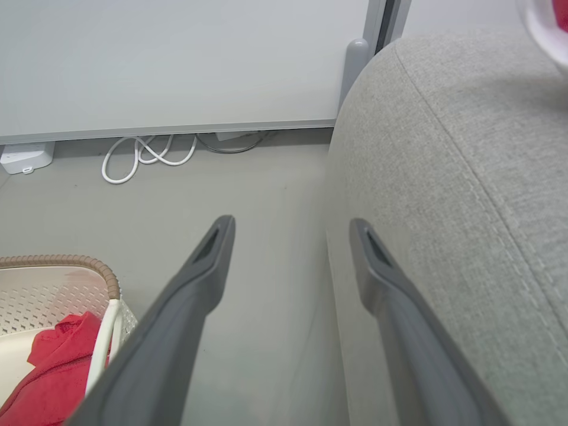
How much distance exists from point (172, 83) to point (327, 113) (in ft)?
0.999

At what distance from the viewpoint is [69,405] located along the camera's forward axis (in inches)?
11.11

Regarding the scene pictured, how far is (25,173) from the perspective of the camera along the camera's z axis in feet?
2.035

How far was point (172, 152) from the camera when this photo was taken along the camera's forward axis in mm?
662

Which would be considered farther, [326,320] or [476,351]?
[326,320]

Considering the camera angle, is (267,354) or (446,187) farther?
(267,354)

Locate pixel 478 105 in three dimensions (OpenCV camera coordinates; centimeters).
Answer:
(11.3, -6.3, 16.1)

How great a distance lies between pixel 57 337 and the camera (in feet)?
1.232

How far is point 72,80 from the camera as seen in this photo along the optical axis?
50.6 cm

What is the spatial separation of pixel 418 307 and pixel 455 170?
10.7cm

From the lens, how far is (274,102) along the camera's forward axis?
22.54 inches

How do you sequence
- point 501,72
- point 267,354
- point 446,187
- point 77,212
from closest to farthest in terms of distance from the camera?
1. point 446,187
2. point 501,72
3. point 267,354
4. point 77,212

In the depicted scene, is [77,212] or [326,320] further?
[77,212]

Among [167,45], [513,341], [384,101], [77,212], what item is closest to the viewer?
[513,341]

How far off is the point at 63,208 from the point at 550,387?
70.0 centimetres

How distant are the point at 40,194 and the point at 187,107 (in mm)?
347

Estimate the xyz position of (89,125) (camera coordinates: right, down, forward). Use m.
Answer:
(-0.388, -0.174, 0.578)

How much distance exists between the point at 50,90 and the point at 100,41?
14.7 cm

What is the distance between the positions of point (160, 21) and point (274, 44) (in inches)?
7.23

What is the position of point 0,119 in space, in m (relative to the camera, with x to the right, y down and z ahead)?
(-0.547, -0.181, 0.547)

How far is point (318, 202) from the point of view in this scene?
568mm

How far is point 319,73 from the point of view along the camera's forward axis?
534 mm

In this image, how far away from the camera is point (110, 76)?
506 mm
